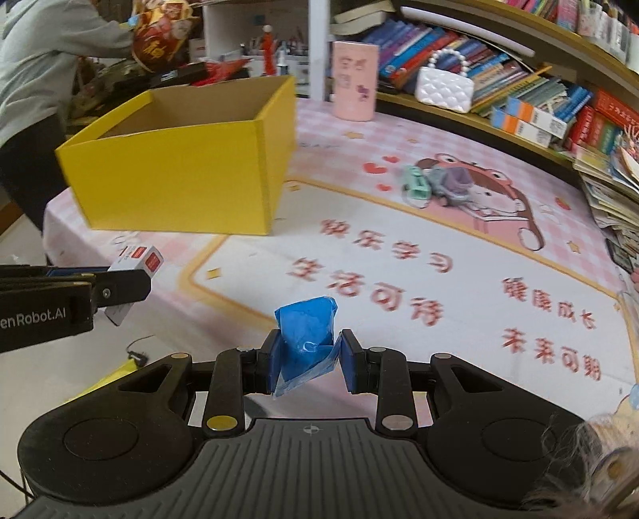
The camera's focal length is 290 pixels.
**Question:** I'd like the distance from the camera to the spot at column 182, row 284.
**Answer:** Approximately 251mm.

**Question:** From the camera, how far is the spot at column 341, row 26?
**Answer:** Depth: 530mm.

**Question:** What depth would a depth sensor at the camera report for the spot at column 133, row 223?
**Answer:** It's about 291mm away.

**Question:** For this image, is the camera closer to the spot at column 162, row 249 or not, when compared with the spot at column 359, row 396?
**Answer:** no

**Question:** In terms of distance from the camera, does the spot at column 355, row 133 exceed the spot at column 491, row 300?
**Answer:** yes

